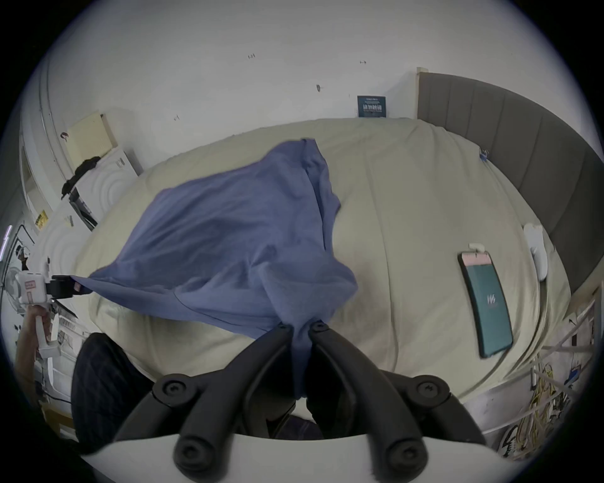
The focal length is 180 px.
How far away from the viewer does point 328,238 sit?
~26.9 cm

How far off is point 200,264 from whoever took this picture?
~26.1 cm

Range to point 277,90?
~78.8 cm

